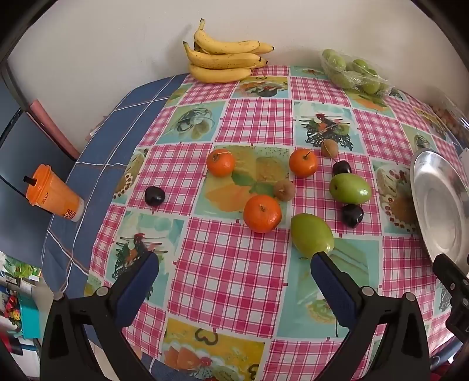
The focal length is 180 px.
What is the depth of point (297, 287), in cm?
16.6
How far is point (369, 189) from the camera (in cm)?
17.0
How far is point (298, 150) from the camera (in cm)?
20.8
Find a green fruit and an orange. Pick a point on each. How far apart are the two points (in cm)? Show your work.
Green fruit: pixel (347, 188), depth ≈ 17.0 cm
Orange: pixel (263, 212), depth ≈ 17.6 cm
Gap across the image ≈ 10.0 cm
Depth gap = 17.6 − 17.0 = 0.6 cm
Straight-line distance = √(gap across the image² + depth gap²) = √(10.0² + 0.6²) = 10.0 cm
